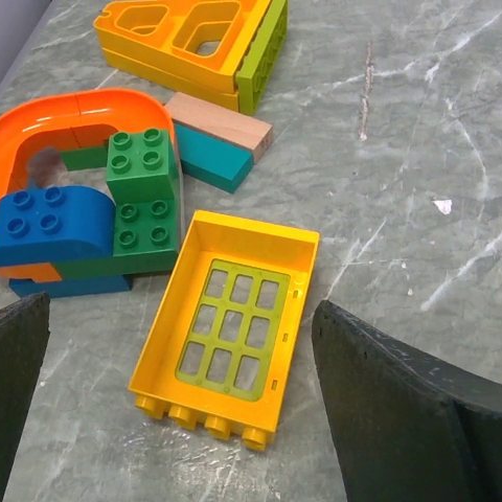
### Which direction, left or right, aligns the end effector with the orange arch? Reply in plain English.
The answer is left.

